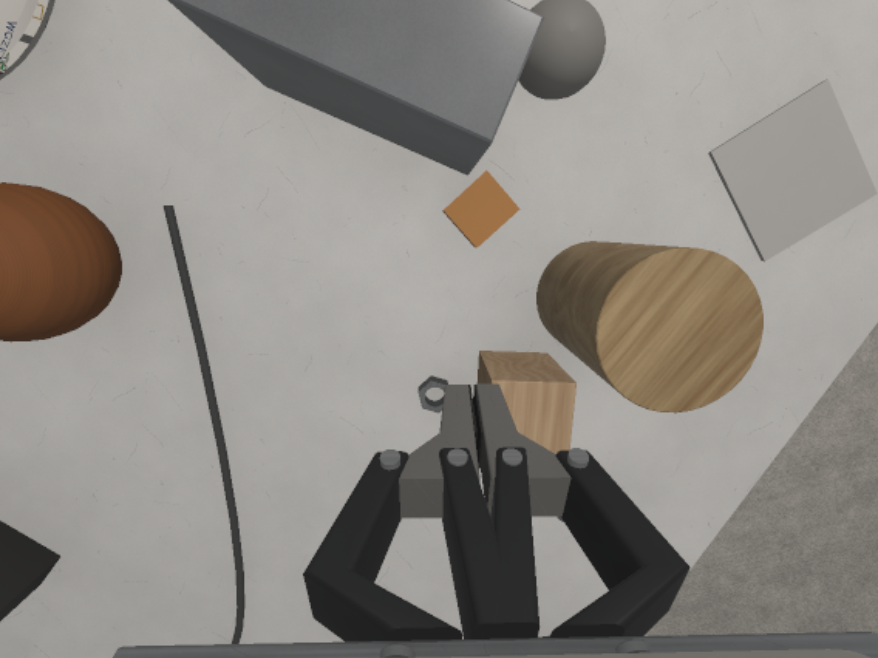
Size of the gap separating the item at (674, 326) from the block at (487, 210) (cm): 3.2
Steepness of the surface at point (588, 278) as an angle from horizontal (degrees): 90
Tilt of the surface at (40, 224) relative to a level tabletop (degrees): 61
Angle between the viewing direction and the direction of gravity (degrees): 13
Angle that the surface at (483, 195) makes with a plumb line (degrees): 90
